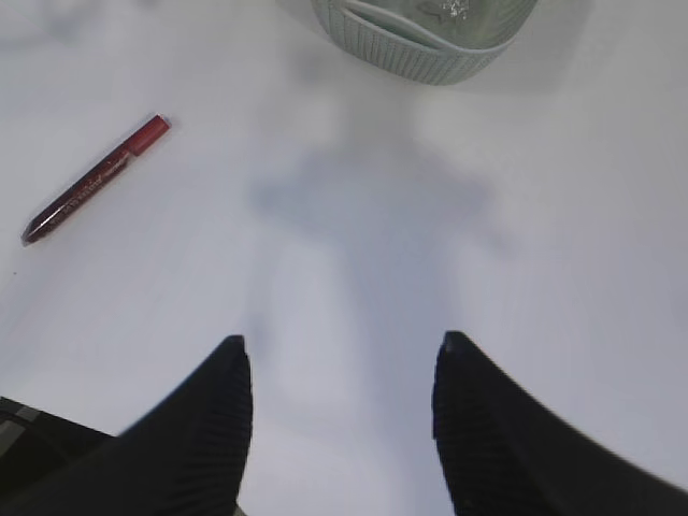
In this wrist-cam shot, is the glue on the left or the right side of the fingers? left
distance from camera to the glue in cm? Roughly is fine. roughly 38 cm
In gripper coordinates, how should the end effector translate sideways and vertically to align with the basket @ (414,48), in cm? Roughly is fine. right: 5 cm, then up: 4 cm
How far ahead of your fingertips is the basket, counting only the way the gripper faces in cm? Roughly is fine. roughly 26 cm
